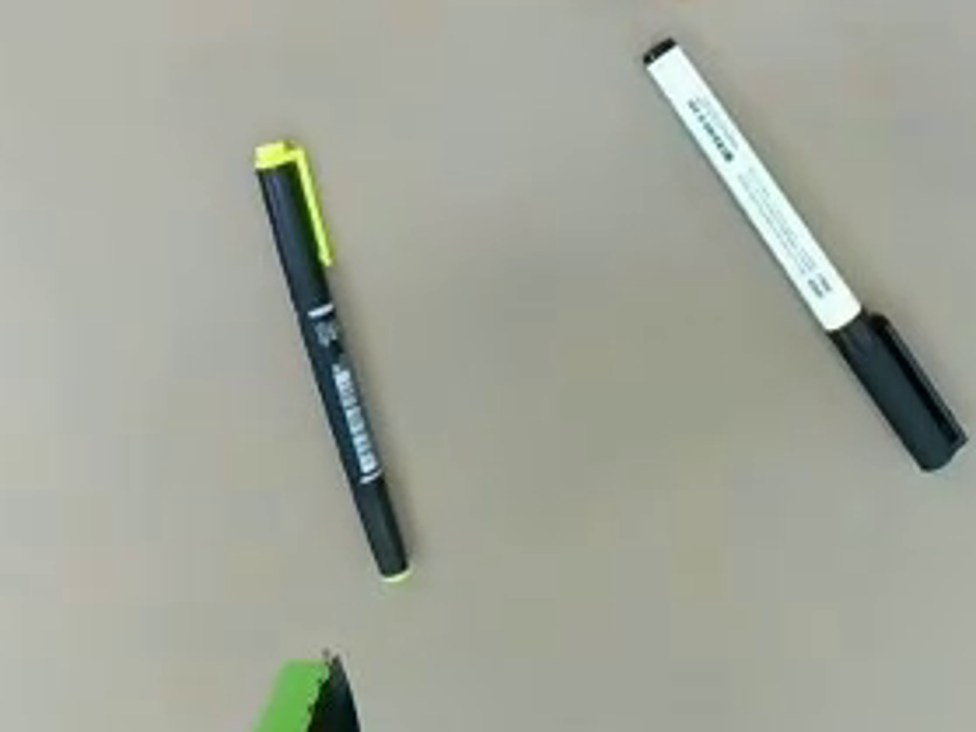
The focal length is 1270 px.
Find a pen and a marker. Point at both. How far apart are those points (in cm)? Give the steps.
Pen: pixel (285, 176), depth ≈ 33.5 cm
Marker: pixel (862, 334), depth ≈ 33.0 cm
Offset across the image ≈ 16.0 cm
Depth offset = 33.5 − 33.0 = 0.5 cm
Straight-line distance = √(offset across the image² + depth offset²) = √(16.0² + 0.5²) = 16.0 cm
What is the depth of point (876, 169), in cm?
32.6
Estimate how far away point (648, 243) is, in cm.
33.8
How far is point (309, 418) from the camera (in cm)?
36.2
